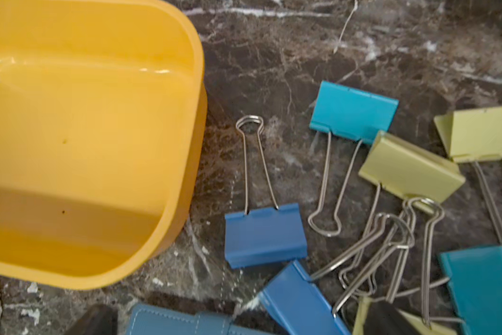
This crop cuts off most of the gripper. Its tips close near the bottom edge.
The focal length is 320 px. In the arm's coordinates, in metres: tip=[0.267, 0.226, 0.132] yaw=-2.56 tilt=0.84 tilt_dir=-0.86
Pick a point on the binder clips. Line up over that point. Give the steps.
Binder clips: pixel (413, 169)
Where the gripper would land: (261, 297)
Offset right in the picture: about 0.094 m
Offset up in the picture: about 0.068 m
Picture right, in the arm's axes = (cos(yaw), sin(yaw)) = (cos(-2.56), sin(-2.56)) = (-0.836, -0.549)
Picture up, in the arm's axes = (-sin(yaw), cos(yaw)) = (0.549, -0.836)
Move = offset right * picture right + offset up * picture up = 0.094 * (-0.836, -0.549) + 0.068 * (0.549, -0.836) = (-0.041, -0.108) m
Goal = tip + move = (0.267, 0.226) + (-0.041, -0.108) = (0.226, 0.118) m
Distance to move = sqrt((-0.041)^2 + (-0.108)^2) = 0.116 m
Lined up to begin with (within 0.02 m)? 0.116 >= 0.02, so no
